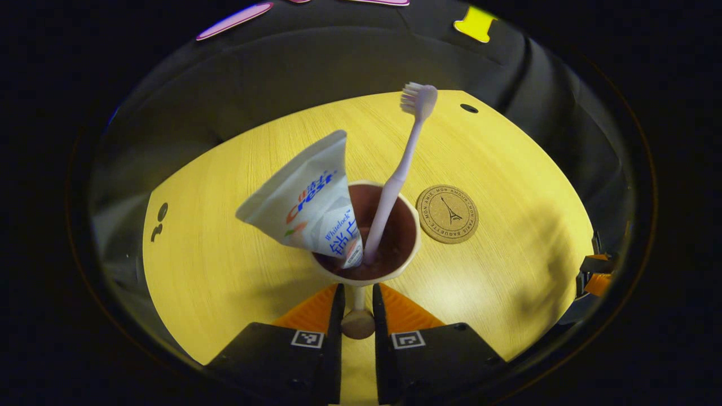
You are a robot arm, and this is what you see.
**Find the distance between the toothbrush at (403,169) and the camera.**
11.7 cm.

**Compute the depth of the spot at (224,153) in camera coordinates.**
28.5 cm.

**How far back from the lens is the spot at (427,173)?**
24.5 cm.

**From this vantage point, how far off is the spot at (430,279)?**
17.4 cm.

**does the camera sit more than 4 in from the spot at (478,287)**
Yes.

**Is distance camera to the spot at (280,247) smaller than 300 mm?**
Yes.

